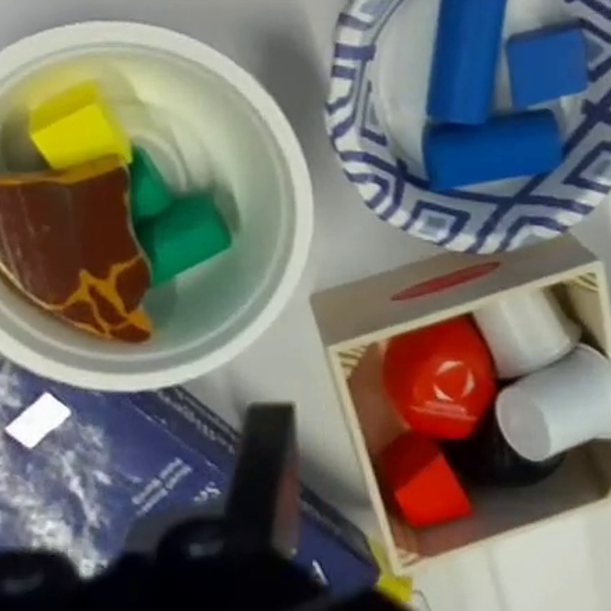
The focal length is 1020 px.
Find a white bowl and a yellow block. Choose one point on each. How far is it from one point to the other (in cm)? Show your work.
White bowl: at (197, 110), depth ≈ 44.6 cm
Yellow block: at (74, 131), depth ≈ 42.1 cm
Gap across the image ≈ 4.9 cm
Depth gap = 44.6 - 42.1 = 2.5 cm
Straight-line distance = √(gap across the image² + depth gap²) = √(4.9² + 2.5²) = 5.5 cm
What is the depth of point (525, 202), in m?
0.486
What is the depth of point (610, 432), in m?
0.512
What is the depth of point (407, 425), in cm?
55.5
